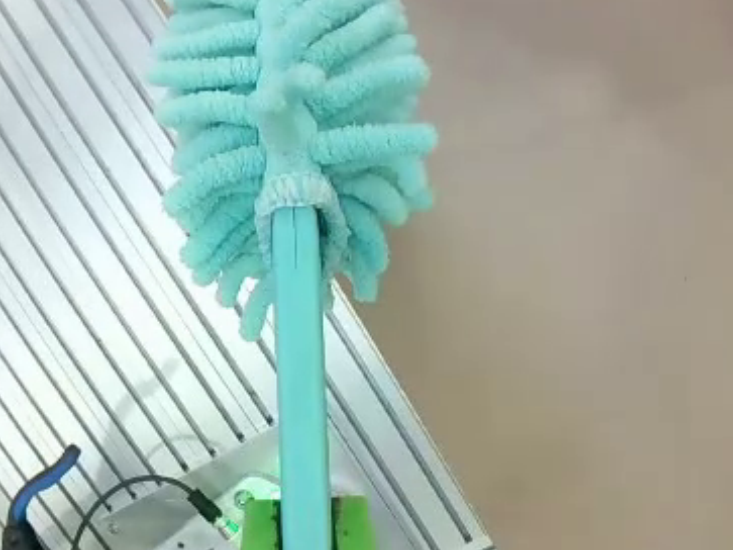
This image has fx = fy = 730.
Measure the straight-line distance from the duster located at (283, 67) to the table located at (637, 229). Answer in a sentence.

The 3D distance between the duster located at (283, 67) and the table located at (637, 229) comes to 307 mm.

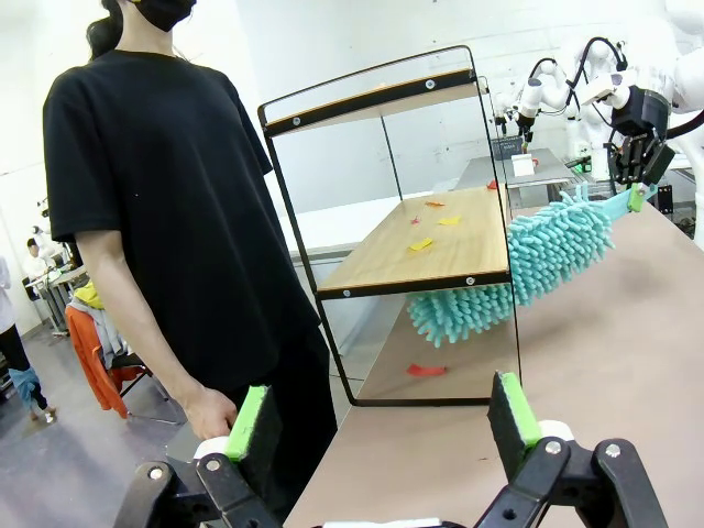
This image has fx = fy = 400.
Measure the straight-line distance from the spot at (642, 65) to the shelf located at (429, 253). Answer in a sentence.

The 3D distance between the spot at (642, 65) and the shelf located at (429, 253) comes to 462 mm.

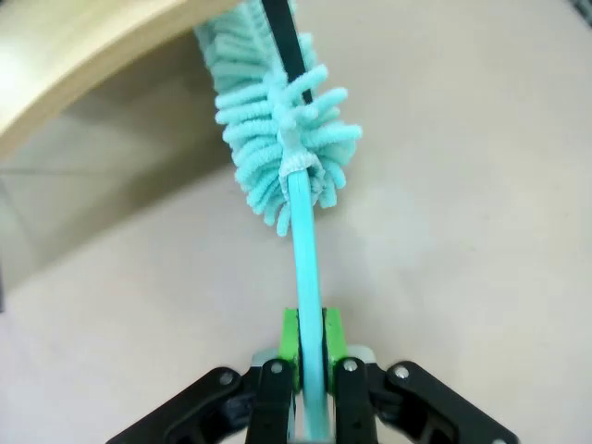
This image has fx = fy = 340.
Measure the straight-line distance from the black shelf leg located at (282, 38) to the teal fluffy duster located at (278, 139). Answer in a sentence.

The 3D distance between the black shelf leg located at (282, 38) and the teal fluffy duster located at (278, 139) comes to 46 mm.

